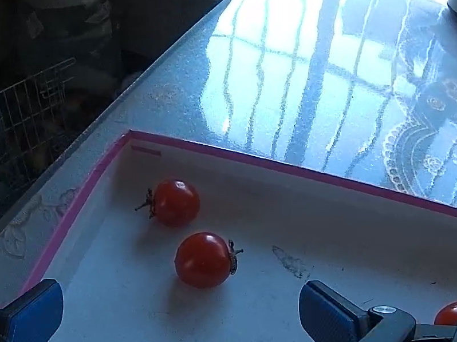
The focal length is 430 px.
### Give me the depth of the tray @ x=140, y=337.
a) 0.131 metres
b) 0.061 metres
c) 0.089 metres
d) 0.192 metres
d) 0.192 metres

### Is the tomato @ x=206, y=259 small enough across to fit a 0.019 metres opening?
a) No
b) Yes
a) No

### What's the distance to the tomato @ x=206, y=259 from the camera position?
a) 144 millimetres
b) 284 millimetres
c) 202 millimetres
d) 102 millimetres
c) 202 millimetres

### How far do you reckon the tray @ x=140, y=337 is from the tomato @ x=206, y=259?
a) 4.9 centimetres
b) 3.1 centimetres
a) 4.9 centimetres

